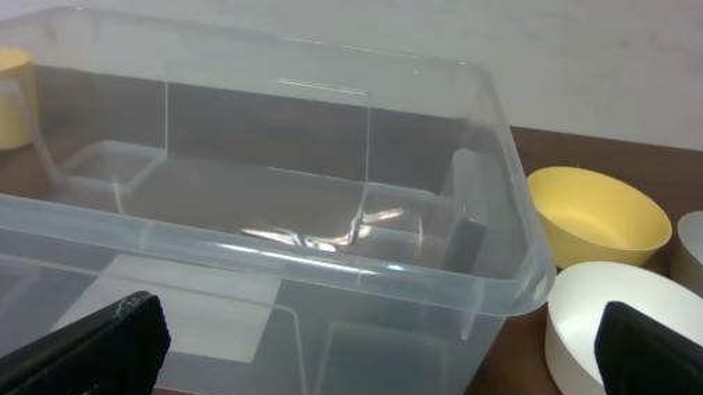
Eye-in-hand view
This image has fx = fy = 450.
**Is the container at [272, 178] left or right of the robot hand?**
left

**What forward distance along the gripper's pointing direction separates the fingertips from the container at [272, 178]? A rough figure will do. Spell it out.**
three hundred nine millimetres

